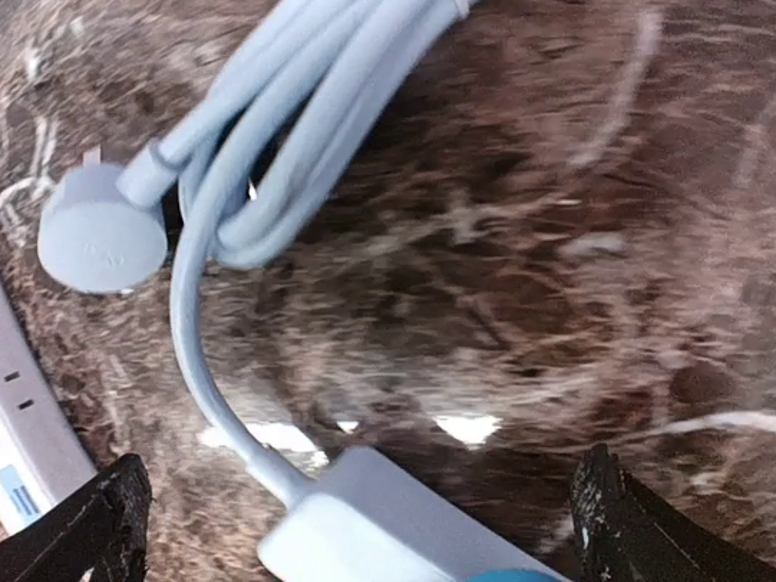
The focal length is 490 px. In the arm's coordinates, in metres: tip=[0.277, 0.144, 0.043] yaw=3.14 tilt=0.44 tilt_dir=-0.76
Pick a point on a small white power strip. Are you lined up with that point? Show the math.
Small white power strip: pixel (366, 525)
Spot straight below the gripper: (402, 415)
Error right in the picture ≈ 0.000 m
Error up in the picture ≈ -0.016 m
Picture right, in the arm's axes = (cos(yaw), sin(yaw)) = (cos(3.14), sin(3.14)) = (-1.000, 0.002)
Picture up, in the arm's axes = (-sin(yaw), cos(yaw)) = (-0.002, -1.000)
Move = error right · picture right + error up · picture up = 0.000 · (-1.000, 0.002) + (-0.016) · (-0.002, -1.000) = (0.000, 0.016) m
Target = tip + move = (0.277, 0.144) + (0.000, 0.016) = (0.277, 0.160) m
Length of the move = √(0.000² + 0.016²) = 0.016 m
Lined up (within 0.02 m)? 0.016 < 0.02, so yes
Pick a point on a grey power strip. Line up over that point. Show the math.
Grey power strip: pixel (19, 446)
Spot straight below the gripper: (402, 415)
Error right in the picture ≈ -0.146 m
Error up in the picture ≈ -0.038 m
Picture right, in the arm's axes = (cos(yaw), sin(yaw)) = (cos(3.14), sin(3.14)) = (-1.000, 0.002)
Picture up, in the arm's axes = (-sin(yaw), cos(yaw)) = (-0.002, -1.000)
Move = error right · picture right + error up · picture up = -0.146 · (-1.000, 0.002) + (-0.038) · (-0.002, -1.000) = (0.146, 0.038) m
Target = tip + move = (0.277, 0.144) + (0.146, 0.038) = (0.423, 0.182) m
Length of the move = √(0.146² + 0.038²) = 0.151 m
Lined up before moving (within 0.02 m)? 0.151 ≥ 0.02, so no
